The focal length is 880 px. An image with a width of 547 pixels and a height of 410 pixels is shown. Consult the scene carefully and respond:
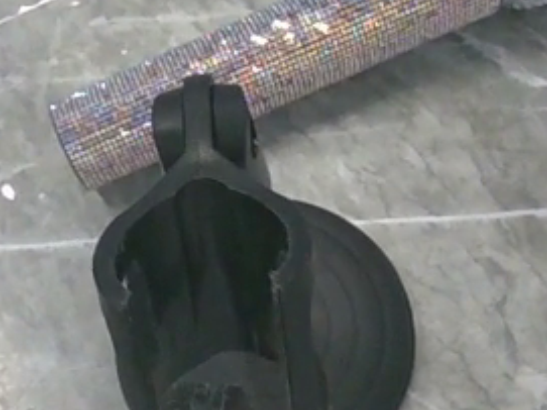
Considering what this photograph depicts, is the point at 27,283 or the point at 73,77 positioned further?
the point at 73,77

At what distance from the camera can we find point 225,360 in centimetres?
15.8

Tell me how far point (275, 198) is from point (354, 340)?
178 millimetres

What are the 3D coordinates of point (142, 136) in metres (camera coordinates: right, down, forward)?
(-0.052, -0.027, 0.351)

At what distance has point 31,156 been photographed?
1.259ft

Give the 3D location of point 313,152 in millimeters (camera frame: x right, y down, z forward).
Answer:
(17, -21, 373)

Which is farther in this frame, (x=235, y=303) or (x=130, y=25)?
(x=130, y=25)

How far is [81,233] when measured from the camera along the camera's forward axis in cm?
36.8

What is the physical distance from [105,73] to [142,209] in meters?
0.249

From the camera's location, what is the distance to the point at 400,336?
33.1cm

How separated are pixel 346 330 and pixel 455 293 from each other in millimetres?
48

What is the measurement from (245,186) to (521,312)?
0.211 metres

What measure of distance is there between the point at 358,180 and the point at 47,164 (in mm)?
134

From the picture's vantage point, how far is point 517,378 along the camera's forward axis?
33.0 cm

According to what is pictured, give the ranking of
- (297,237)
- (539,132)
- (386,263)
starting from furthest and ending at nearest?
(539,132)
(386,263)
(297,237)

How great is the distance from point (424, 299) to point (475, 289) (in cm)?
2.0

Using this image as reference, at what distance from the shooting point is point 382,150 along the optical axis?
372mm

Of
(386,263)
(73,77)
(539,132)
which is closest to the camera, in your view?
(386,263)

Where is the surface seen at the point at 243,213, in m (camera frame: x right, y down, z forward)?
(-0.006, 0.002, 0.161)

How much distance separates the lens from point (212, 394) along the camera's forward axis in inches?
5.39

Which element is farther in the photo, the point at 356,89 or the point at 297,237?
the point at 356,89

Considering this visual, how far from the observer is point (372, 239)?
1.170 ft

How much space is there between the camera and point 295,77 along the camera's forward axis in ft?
1.170
